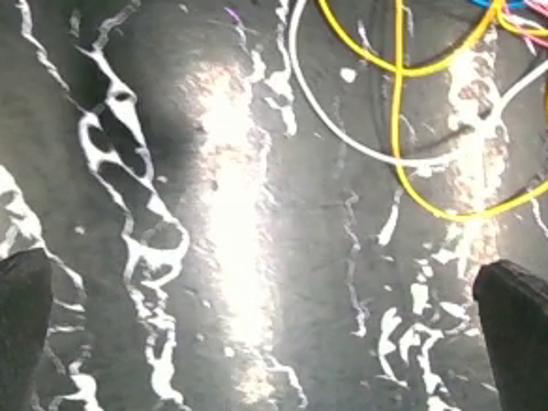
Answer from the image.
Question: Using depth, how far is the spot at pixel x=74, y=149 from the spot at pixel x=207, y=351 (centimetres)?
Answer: 11 centimetres.

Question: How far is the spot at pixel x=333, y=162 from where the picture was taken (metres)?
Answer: 0.32 metres.

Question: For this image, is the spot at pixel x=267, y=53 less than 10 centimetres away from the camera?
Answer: No.

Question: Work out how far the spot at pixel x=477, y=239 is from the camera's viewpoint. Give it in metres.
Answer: 0.35 metres.

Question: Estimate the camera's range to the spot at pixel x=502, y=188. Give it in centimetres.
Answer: 35 centimetres.

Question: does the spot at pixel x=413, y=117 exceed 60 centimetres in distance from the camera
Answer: No.

